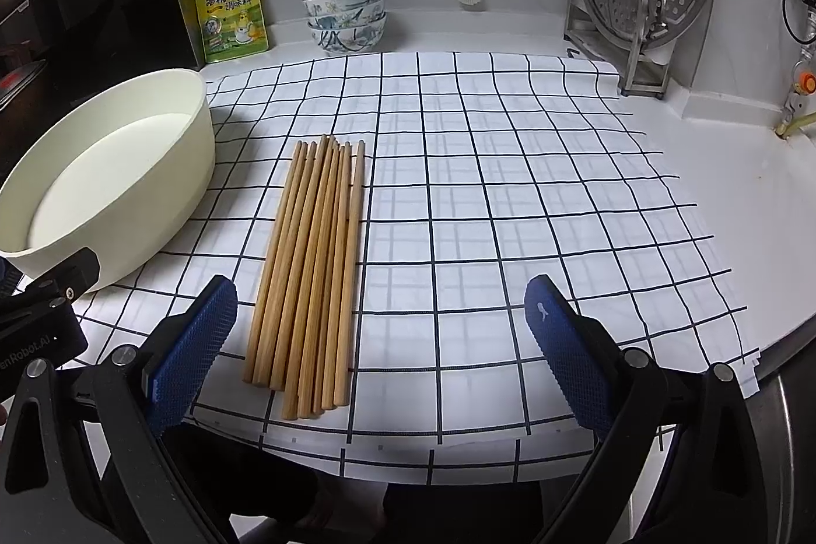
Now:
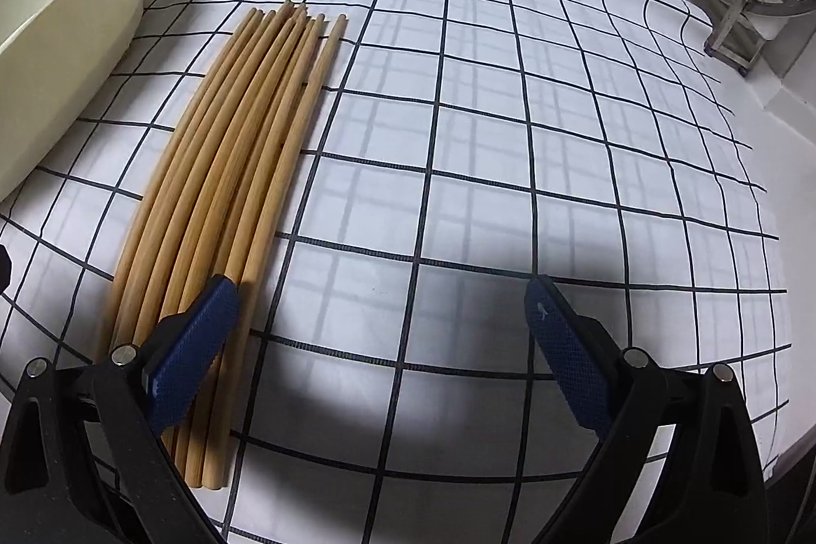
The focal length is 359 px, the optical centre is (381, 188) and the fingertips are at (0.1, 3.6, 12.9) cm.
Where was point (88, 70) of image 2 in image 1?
[198, 184]
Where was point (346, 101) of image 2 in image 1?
[376, 192]
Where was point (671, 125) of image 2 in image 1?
[584, 159]
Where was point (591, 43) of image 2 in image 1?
[522, 122]
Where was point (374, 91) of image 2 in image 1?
[391, 184]
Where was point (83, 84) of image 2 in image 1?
[195, 193]
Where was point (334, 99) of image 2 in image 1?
[369, 192]
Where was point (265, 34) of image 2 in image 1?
[316, 158]
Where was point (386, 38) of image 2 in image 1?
[390, 151]
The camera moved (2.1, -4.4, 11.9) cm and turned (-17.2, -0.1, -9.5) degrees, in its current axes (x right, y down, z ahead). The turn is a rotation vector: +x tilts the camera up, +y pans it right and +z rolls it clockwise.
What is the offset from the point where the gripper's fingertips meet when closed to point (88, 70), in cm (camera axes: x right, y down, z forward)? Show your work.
Same point in image 1: (198, 184)
Lens distortion: too large to triangulate
Depth ≈ 14.7 cm
Right of the camera ≈ -16.9 cm
Down from the camera ≈ -6.8 cm
Offset = (right, down, depth) − fingertips = (-16.9, -6.8, 14.7) − (0.1, 3.6, 12.9) = (-17.0, -10.4, 1.8) cm
Between the fingers? no
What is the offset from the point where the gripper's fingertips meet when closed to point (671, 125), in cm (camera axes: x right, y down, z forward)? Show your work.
Same point in image 1: (584, 159)
Lens distortion: too large to triangulate
Depth ≈ 17.4 cm
Right of the camera ≈ 18.8 cm
Down from the camera ≈ -4.1 cm
Offset = (right, down, depth) − fingertips = (18.8, -4.1, 17.4) − (0.1, 3.6, 12.9) = (18.7, -7.7, 4.5) cm
Between the fingers? no
